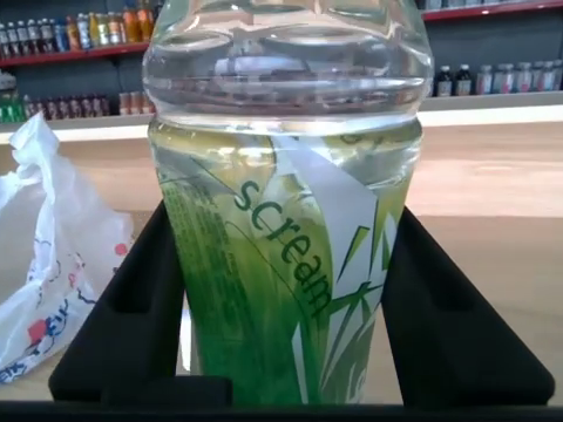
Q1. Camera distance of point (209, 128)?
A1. about 7.7 cm

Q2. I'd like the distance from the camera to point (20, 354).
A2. about 31.5 cm

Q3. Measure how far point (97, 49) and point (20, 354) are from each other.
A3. about 210.1 cm

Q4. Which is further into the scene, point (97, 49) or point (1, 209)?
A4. point (97, 49)

